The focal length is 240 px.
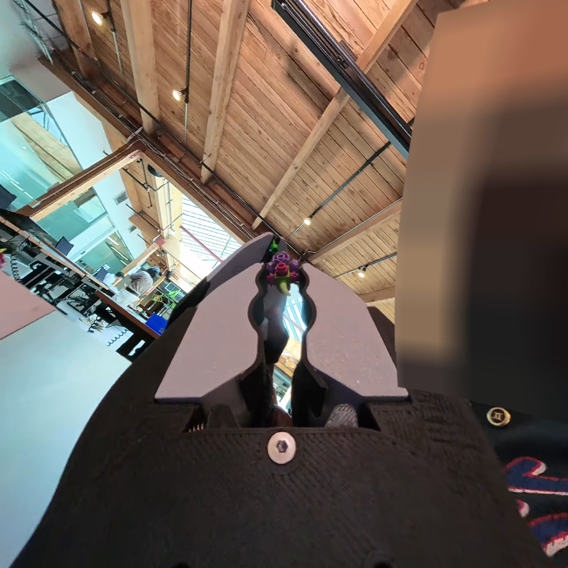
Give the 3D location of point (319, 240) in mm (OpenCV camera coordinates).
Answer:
(625, -761, 4215)

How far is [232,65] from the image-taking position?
2.67 metres

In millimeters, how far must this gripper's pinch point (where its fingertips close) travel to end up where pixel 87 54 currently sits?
6000

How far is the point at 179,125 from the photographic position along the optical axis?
395.7 cm

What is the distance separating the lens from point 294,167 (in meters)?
3.00

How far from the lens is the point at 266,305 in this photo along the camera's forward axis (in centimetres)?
16.8

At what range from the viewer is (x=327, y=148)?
2.86 m

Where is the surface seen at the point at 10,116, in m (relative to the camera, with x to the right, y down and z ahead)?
(-4.304, -2.642, 3.750)

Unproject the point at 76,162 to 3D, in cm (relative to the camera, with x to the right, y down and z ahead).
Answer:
(-395.9, -231.3, 454.0)

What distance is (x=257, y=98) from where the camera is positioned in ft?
9.49

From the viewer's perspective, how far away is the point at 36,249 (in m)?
2.47

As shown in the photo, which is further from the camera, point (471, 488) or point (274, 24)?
point (274, 24)

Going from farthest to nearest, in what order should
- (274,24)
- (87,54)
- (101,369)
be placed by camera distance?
1. (87,54)
2. (274,24)
3. (101,369)

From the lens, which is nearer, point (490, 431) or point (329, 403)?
point (329, 403)

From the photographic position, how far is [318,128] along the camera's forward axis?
8.063 feet

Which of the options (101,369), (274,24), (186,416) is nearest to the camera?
(186,416)

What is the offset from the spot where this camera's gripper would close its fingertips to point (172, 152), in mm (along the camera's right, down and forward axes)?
(-2014, -2357, 4154)

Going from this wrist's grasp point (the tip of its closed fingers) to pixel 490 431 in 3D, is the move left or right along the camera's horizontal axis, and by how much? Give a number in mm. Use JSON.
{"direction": "right", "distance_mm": 170}

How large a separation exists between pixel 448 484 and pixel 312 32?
8.465 feet

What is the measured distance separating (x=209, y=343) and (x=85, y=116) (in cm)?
629.5

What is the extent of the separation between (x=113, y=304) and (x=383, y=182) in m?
2.90

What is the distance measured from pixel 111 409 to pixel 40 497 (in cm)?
15.1

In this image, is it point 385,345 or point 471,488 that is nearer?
point 471,488

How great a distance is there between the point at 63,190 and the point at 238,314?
16.385 ft

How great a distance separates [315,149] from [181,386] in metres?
3.38

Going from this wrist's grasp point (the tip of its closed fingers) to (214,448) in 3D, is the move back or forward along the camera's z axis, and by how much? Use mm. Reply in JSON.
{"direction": "back", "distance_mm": 94}

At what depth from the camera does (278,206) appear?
413.7 centimetres
